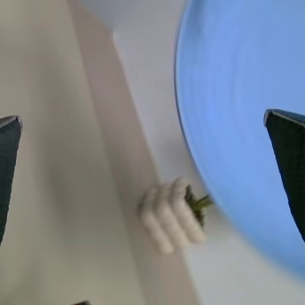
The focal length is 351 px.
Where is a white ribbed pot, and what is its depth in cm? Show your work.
Location: (171, 214)
Opposite edges: (142, 225), (190, 209)
Size in pixels = sqrt((190 - 142)**2 + (225 - 209)**2) = 51 px
True size ~ 7.8 cm
Distance from the camera = focal length * true size / size in pixels = 351 * 7.8 / 51 = 53.7 cm
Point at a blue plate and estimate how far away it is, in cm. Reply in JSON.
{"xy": [255, 69], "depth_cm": 19.4}
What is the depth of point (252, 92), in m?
0.192
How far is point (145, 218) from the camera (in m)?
0.540
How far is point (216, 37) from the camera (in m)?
0.188
